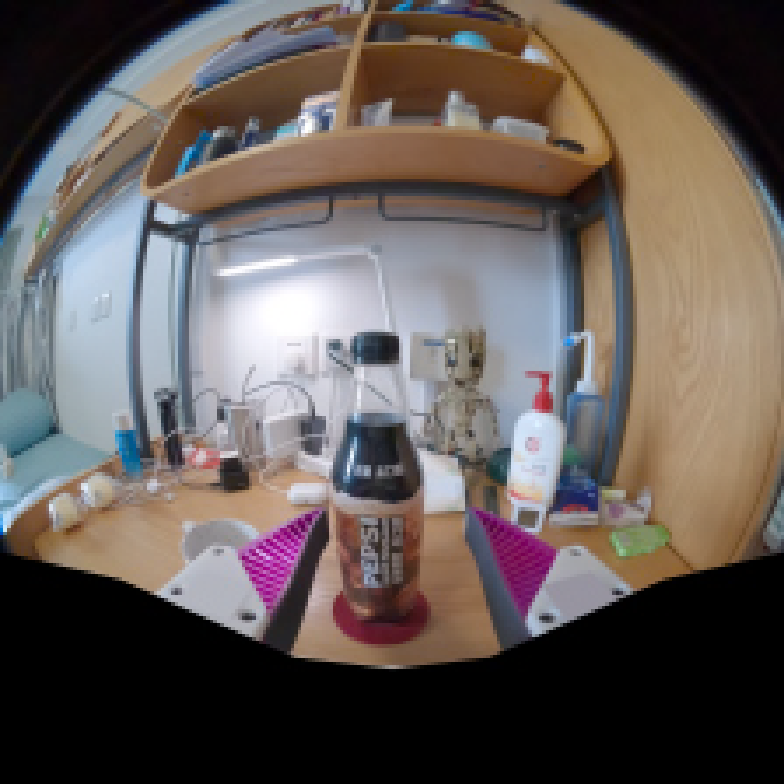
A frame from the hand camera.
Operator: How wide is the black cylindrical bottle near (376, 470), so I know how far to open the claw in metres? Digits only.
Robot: 0.053
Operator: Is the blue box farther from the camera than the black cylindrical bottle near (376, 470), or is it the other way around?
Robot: blue box
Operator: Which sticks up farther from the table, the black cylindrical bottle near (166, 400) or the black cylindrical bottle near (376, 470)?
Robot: black cylindrical bottle near (376, 470)
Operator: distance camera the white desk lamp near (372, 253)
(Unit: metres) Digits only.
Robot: 0.504
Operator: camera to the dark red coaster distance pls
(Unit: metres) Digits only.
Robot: 0.212
